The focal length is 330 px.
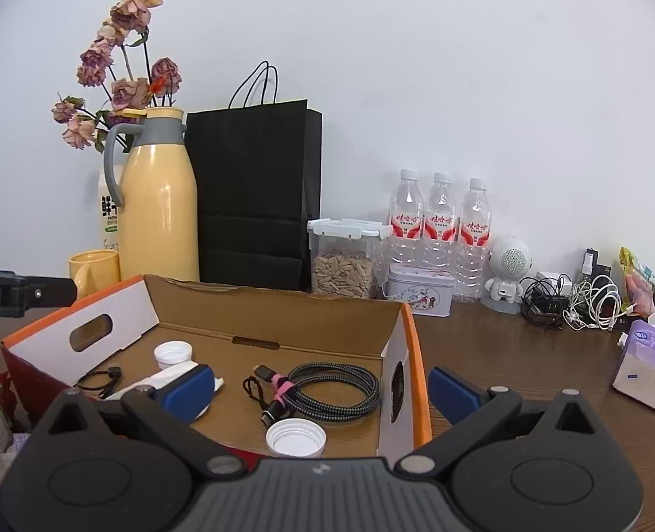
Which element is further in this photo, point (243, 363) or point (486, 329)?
point (486, 329)

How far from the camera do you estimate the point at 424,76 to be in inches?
21.01

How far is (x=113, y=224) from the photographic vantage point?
53.9 centimetres

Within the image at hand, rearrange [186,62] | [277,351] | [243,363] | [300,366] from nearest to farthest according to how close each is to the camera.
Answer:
1. [300,366]
2. [243,363]
3. [277,351]
4. [186,62]

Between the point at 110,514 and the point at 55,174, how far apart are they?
117.7cm

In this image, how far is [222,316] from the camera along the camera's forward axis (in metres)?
0.374

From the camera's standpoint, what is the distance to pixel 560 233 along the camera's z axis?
1.759ft

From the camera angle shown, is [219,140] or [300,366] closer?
[300,366]

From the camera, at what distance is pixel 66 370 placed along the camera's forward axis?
0.772ft

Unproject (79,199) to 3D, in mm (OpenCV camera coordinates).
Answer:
(-735, -215, 763)

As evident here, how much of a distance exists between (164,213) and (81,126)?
29.4 centimetres

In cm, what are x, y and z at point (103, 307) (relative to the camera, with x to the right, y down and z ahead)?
(-24.7, 4.1, 30.1)

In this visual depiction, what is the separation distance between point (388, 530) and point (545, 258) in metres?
0.672

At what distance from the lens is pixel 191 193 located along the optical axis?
476 mm

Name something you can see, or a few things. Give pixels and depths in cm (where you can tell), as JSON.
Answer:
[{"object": "white cap", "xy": [172, 353], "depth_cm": 30.0}, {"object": "thin black USB cable", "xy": [100, 376]}, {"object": "pink tie", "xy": [283, 389]}, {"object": "tissue pack", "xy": [643, 366]}]

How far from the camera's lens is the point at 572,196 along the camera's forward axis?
514 millimetres

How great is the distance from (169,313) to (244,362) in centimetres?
13.6

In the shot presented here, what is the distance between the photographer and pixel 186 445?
0.057m
